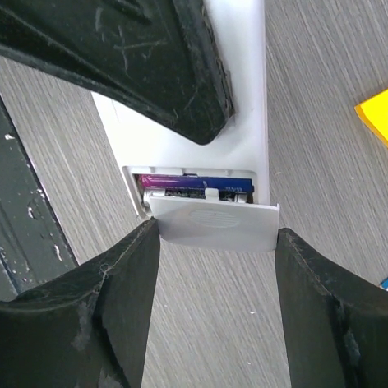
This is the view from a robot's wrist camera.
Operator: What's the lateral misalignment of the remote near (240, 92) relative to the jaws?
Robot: 7 mm to the right
